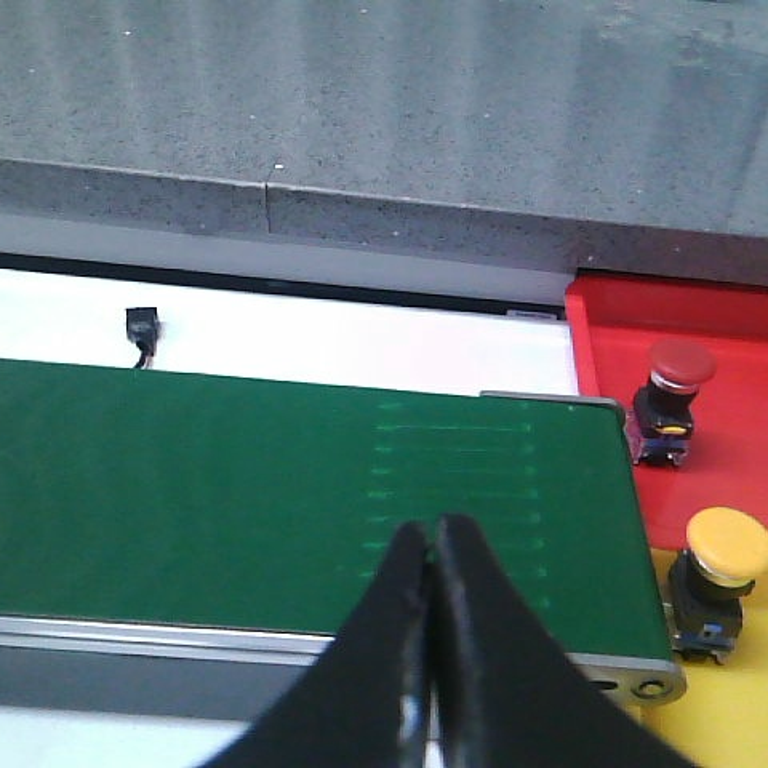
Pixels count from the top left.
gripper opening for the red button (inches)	1.4
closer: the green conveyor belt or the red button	green conveyor belt
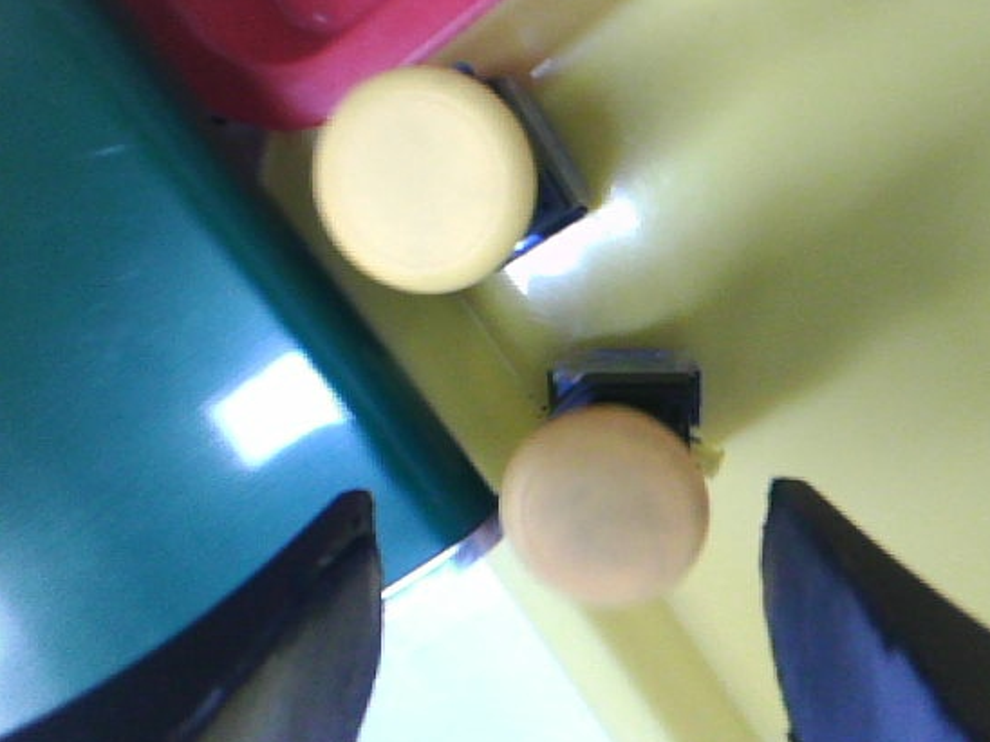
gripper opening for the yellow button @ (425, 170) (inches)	1.5
